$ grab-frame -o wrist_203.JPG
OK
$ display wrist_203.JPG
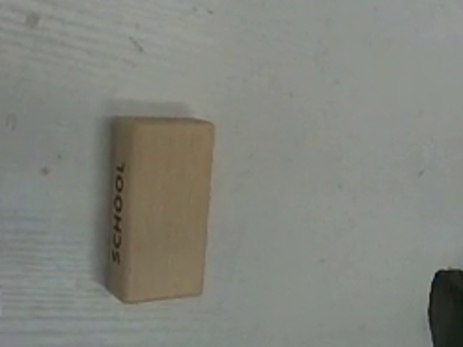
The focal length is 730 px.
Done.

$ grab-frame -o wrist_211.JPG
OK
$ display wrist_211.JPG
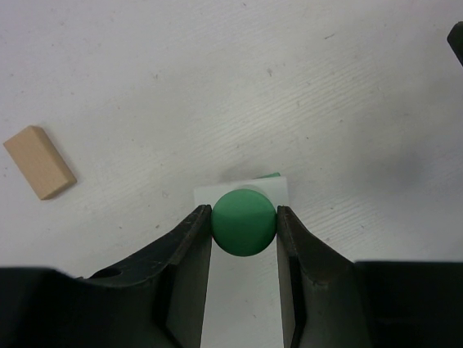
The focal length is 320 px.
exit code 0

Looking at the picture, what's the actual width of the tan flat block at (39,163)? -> about 0.034 m
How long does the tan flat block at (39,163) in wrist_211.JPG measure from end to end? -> about 0.061 m
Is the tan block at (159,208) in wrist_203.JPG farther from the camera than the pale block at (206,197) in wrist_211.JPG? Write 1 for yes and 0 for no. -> 1
